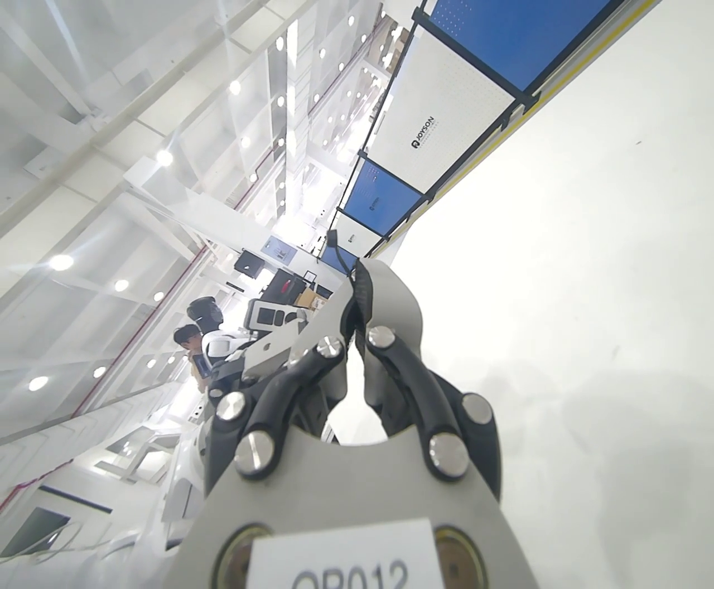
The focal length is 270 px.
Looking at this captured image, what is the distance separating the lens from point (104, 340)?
6.272 metres

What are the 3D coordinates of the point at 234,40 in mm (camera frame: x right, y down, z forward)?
(-2886, -5407, 5615)

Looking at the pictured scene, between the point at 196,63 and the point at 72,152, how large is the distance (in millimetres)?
3111

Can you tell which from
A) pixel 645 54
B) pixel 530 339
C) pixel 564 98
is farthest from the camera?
pixel 564 98

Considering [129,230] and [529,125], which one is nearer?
[529,125]

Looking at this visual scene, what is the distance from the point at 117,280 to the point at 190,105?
4486 mm

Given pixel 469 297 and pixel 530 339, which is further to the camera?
pixel 469 297

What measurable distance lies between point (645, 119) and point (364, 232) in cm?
429.5

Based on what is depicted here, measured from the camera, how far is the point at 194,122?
5738 mm

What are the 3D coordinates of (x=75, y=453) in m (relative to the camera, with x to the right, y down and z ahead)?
(-6.435, 3.888, 5.460)

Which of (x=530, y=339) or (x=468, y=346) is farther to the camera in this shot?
(x=468, y=346)

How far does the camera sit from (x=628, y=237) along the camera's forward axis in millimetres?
171

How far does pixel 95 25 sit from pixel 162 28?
1115mm

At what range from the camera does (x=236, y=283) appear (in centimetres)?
659.6

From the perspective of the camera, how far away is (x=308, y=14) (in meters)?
6.182

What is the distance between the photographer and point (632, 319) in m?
0.144

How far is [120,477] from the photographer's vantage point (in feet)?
18.463

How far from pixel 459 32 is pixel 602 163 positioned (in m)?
2.312

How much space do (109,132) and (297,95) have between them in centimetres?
441.6

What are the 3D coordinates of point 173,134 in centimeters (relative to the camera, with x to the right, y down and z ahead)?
(-410.2, -318.4, 539.3)

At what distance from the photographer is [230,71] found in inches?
220.02

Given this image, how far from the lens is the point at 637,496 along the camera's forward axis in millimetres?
107

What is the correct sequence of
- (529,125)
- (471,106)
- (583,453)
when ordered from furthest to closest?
(471,106), (529,125), (583,453)
